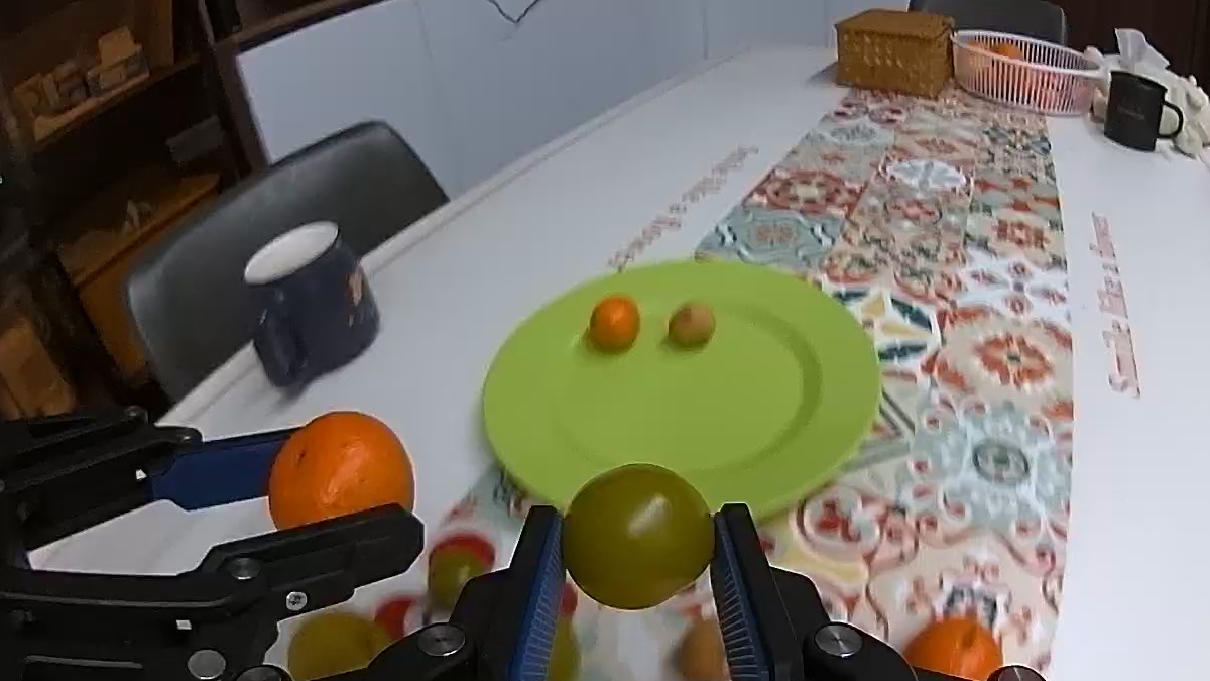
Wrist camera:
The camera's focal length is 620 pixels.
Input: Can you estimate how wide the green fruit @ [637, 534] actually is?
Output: Around 2.9 cm, I'd say.
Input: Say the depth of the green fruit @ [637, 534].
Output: It's 10.7 cm away.
